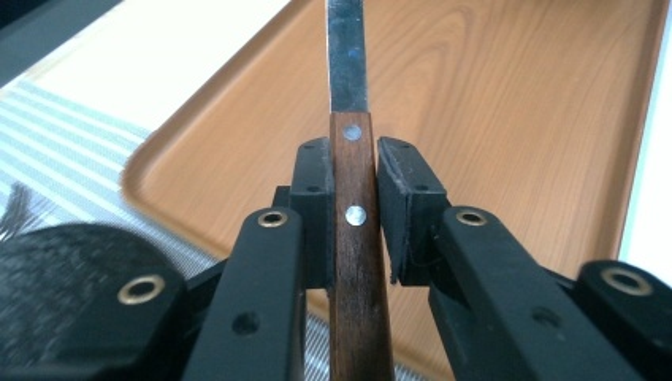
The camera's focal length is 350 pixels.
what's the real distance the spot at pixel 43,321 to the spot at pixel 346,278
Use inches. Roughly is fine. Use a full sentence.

The spot at pixel 43,321 and the spot at pixel 346,278 sit about 7 in from each other.

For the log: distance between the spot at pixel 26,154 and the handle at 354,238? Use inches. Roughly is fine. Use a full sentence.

Going straight from the spot at pixel 26,154 to the handle at 354,238 covers 12 in.

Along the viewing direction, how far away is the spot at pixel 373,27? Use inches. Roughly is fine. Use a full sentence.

The spot at pixel 373,27 appears at a camera distance of 11 in.

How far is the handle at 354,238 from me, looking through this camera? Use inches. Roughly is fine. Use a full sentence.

The camera depth at the handle at 354,238 is 4 in.

